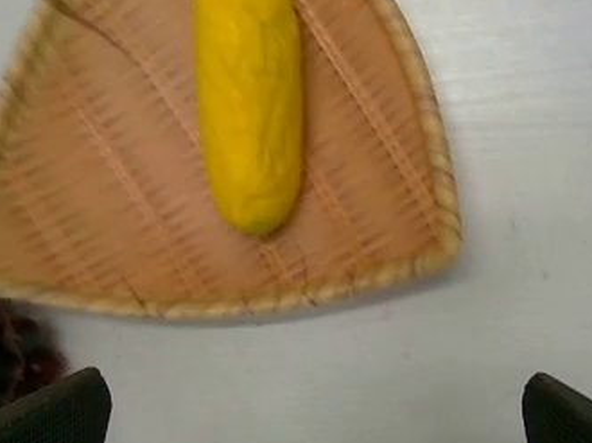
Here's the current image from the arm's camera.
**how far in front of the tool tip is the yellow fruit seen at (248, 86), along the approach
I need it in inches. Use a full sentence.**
Along the tool axis, the yellow fruit seen at (248, 86) sits beyond the tool tip by 6.8 inches.

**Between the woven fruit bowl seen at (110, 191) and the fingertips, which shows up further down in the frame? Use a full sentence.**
In the frame, the fingertips appear further down.

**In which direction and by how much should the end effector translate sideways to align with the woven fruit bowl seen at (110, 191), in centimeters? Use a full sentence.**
The off-center distance of the woven fruit bowl seen at (110, 191) from the gripper centerline is 10.7 centimeters to the left.

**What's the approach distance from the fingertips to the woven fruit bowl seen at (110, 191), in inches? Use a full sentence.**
To be level with the woven fruit bowl seen at (110, 191), the gripper must still advance 6.9 inches.

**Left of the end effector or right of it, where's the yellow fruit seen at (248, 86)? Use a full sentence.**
Relative to the gripper, the yellow fruit seen at (248, 86) is on the left.

